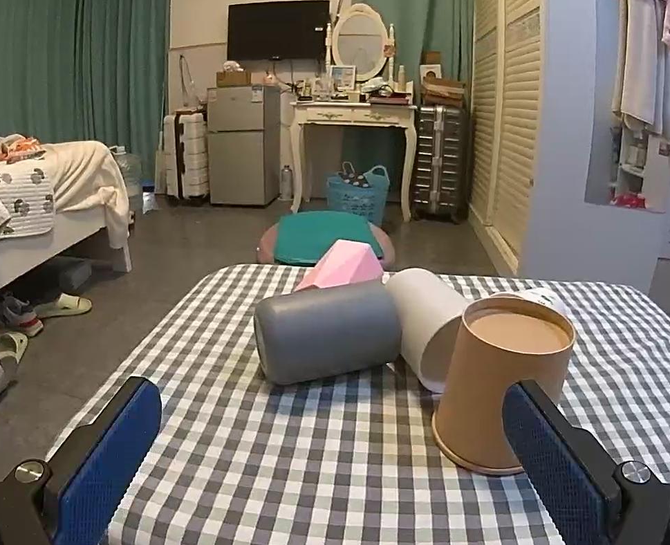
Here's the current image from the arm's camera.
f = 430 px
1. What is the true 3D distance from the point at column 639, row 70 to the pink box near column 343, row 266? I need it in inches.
54.3
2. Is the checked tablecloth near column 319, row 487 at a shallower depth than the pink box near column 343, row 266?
yep
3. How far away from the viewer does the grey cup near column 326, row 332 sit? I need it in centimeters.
30.8
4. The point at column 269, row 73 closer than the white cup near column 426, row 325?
nope
